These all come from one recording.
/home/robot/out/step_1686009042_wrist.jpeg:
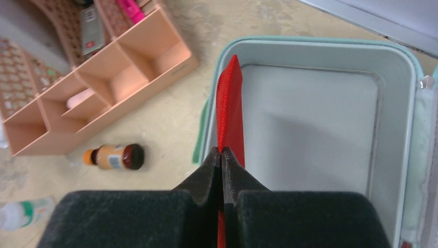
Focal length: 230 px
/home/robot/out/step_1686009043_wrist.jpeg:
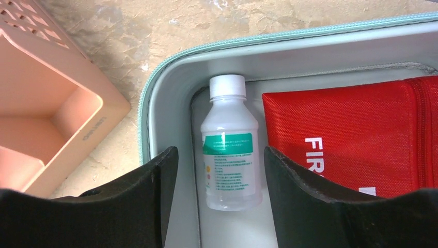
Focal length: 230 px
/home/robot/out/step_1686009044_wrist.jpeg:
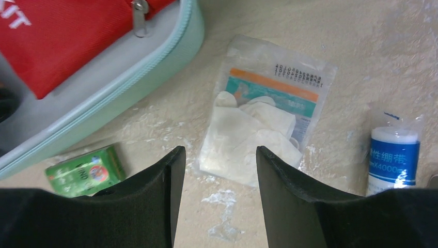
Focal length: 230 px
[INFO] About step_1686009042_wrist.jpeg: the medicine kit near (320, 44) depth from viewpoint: 265 mm
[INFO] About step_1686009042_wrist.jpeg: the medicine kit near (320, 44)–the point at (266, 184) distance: 200 mm
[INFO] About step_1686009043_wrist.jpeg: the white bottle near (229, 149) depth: 158 mm
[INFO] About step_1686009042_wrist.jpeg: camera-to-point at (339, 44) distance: 257 mm
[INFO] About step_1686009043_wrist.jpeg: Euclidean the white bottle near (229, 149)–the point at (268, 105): 55 mm
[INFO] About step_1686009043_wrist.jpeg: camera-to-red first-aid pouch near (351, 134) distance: 170 mm
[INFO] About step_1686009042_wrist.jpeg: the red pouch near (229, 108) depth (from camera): 151 mm
